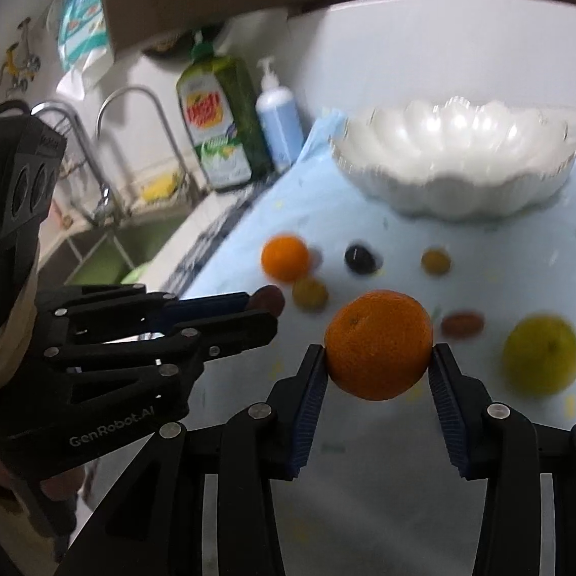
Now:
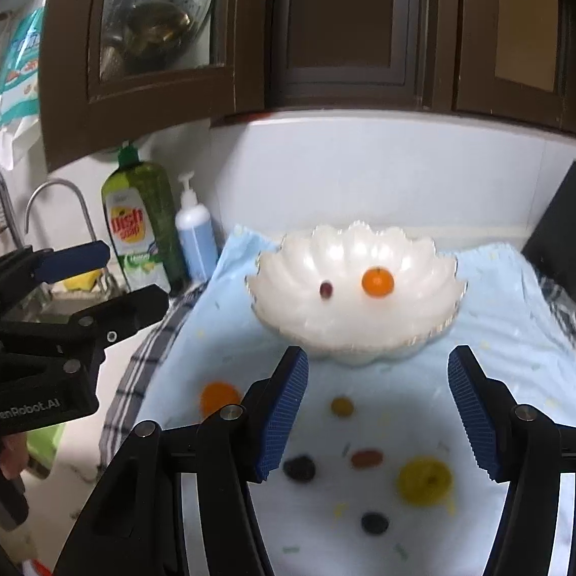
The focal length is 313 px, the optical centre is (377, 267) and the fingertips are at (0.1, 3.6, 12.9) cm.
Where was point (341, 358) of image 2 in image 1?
[437, 207]
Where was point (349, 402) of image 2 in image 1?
[446, 256]
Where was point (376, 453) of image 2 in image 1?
[476, 318]
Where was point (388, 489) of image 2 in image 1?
[491, 366]
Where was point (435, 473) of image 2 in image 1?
[555, 337]
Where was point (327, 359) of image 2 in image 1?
[421, 214]
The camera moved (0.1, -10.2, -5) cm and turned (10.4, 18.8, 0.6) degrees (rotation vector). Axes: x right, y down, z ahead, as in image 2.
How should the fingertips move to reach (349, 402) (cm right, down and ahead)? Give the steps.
Match in image 1: (446, 256)
Lens distortion: too large to triangulate
Depth by eye ≈ 29.5 cm
Right of the camera ≈ -2.9 cm
Down from the camera ≈ 13.7 cm
From the fingertips = (right, down, depth) − fingertips = (-2.9, 13.7, 29.5) − (0.1, 3.6, 12.9) = (-3.0, 10.1, 16.6) cm
Between the fingers? no
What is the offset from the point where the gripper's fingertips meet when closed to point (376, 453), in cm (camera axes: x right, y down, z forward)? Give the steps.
Match in image 1: (476, 318)
Lens distortion: too large to triangulate
Depth by eye ≈ 25.2 cm
Right of the camera ≈ -0.1 cm
Down from the camera ≈ 17.3 cm
From the fingertips = (right, down, depth) − fingertips = (-0.1, 17.3, 25.2) − (0.1, 3.6, 12.9) = (-0.2, 13.7, 12.3) cm
Between the fingers? no
